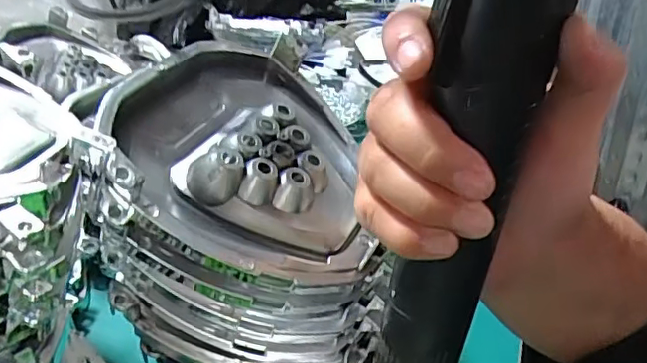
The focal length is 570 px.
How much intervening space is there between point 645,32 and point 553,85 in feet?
2.858

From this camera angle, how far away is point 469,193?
0.608ft

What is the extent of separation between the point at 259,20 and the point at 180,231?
55.5cm

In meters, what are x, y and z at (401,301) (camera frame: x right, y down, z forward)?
(0.030, 0.046, 0.216)

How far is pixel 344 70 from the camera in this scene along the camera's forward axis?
2.402ft

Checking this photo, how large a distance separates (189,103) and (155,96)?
1.9cm

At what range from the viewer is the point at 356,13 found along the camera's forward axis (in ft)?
2.740

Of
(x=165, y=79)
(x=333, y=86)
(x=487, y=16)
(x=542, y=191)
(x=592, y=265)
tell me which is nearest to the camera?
(x=487, y=16)

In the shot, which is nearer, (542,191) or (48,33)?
(542,191)

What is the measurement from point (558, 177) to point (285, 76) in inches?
6.51

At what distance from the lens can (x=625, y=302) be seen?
0.249m

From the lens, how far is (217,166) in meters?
0.242

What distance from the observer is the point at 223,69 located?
30.6 centimetres

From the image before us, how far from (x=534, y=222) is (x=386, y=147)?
6.7 cm

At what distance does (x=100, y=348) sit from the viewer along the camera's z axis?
0.320 meters

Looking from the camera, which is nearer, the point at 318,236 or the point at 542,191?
the point at 542,191

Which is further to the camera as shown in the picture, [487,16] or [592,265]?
[592,265]

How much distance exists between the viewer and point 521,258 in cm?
23.0

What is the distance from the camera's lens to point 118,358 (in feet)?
1.041

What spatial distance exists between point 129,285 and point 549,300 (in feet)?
0.629

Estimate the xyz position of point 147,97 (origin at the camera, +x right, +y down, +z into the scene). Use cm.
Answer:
(-8.2, -3.9, 26.4)

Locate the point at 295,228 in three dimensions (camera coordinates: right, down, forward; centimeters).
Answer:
(-1.3, 2.1, 25.2)

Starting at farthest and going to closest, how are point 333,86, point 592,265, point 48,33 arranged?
point 333,86 > point 48,33 > point 592,265
